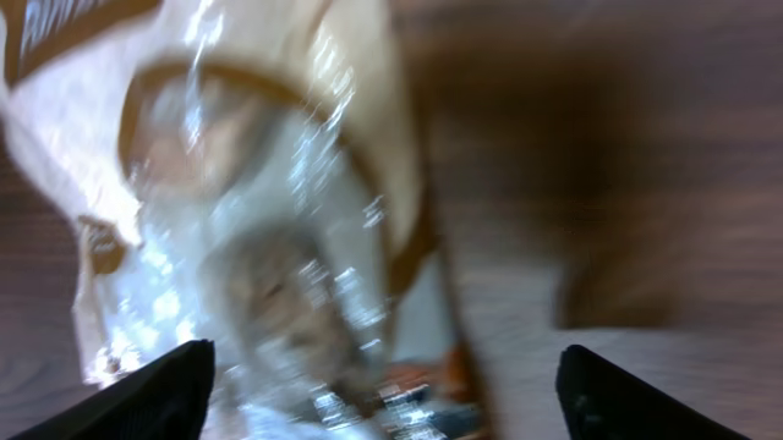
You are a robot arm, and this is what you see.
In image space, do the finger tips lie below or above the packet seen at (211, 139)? The finger tips appear below the packet seen at (211, 139) in the 2D image.
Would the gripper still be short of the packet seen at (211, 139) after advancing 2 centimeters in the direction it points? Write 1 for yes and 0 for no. 1
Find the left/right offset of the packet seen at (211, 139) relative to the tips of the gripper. My estimate is 5.4 centimeters to the left.
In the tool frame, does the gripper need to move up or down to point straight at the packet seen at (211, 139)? Shift up.
